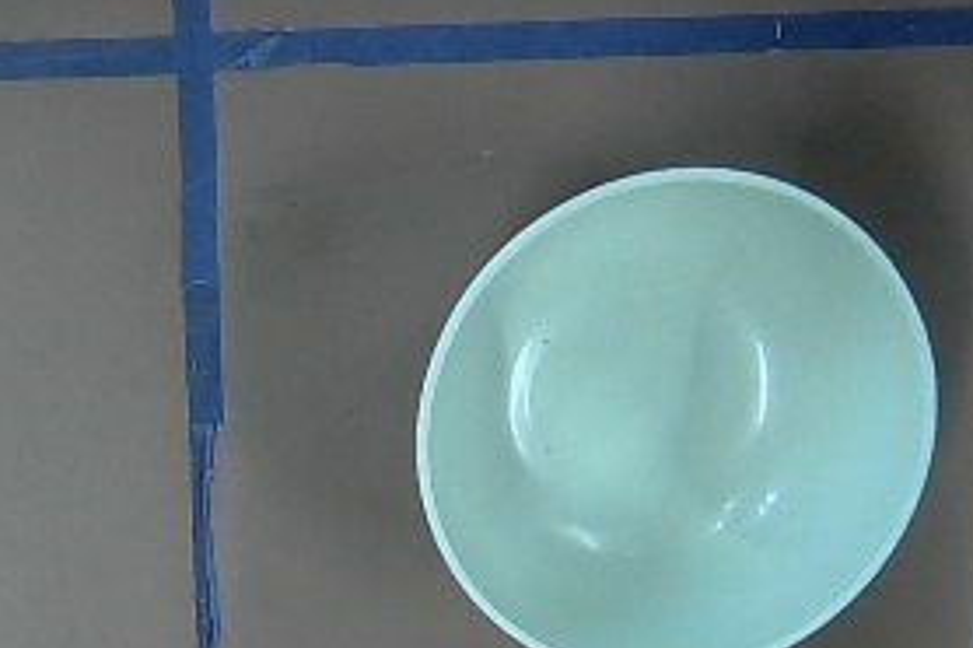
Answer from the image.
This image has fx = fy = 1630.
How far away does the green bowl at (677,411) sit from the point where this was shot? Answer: 46.9 centimeters
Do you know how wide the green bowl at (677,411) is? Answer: 13.7 centimeters
